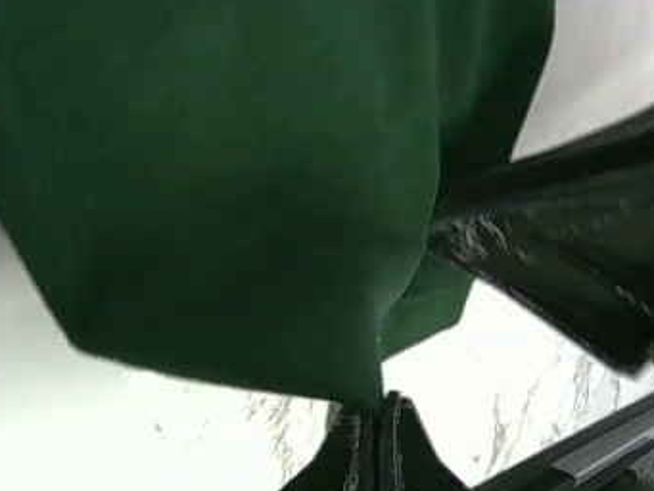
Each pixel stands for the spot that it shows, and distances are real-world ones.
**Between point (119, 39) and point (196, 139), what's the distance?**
Around 0.03 metres.

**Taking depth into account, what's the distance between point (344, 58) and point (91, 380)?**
Around 0.10 metres.

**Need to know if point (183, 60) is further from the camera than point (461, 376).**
No.

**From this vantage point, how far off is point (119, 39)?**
Around 0.15 metres.

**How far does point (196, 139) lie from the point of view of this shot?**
Around 0.17 metres.

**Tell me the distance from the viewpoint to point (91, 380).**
Around 0.19 metres.

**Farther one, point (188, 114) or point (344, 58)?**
Point (344, 58).

